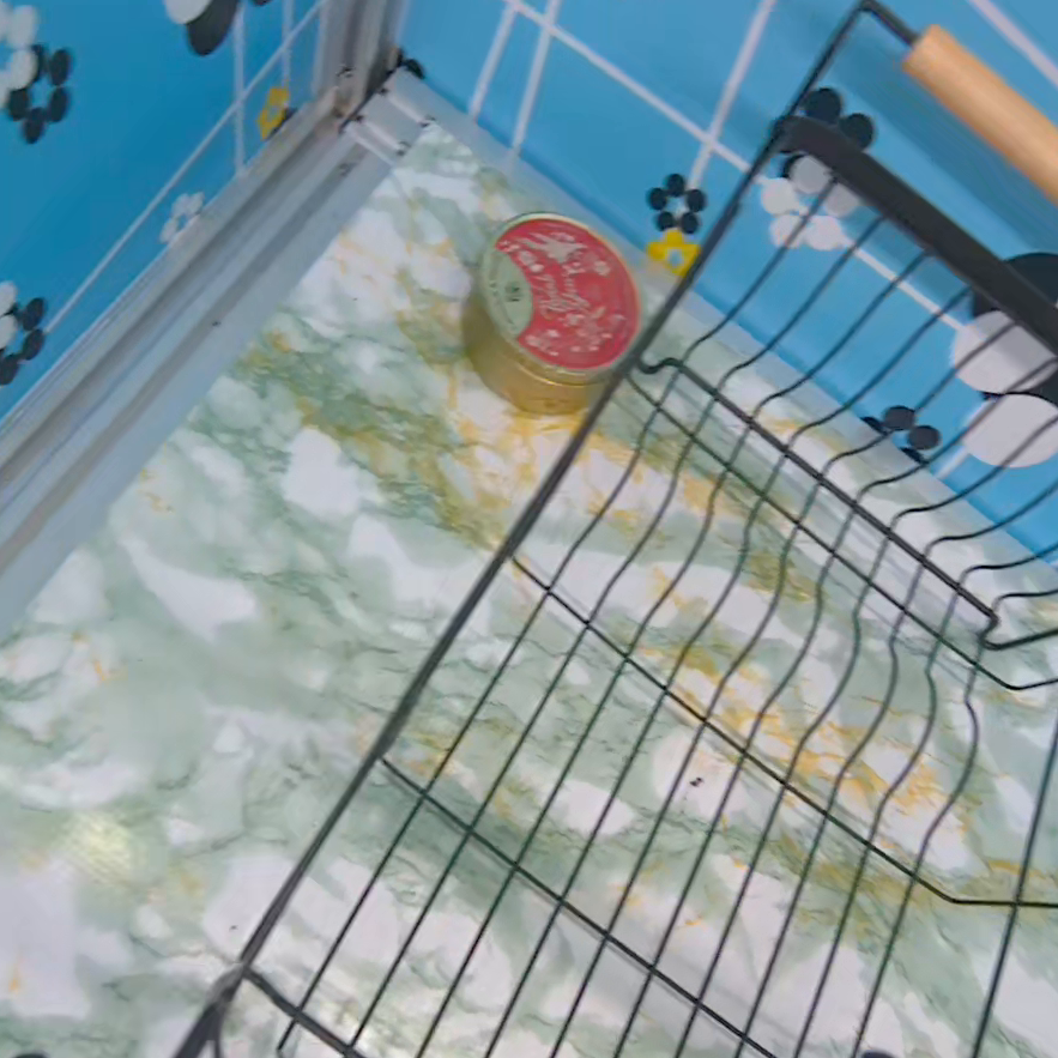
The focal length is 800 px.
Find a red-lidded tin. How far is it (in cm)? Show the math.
Location: (552, 318)
Opposite edges: (492, 388), (603, 237)
Size in the image = √((603 − 492)² + (388 − 237)²) = 187 px
True size ≈ 10.3 cm
Depth = focal length × true size / size in the image = 800 × 10.3 / 187 = 44.1 cm
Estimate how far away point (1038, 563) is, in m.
0.55
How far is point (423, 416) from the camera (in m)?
0.44
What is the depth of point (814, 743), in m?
0.45
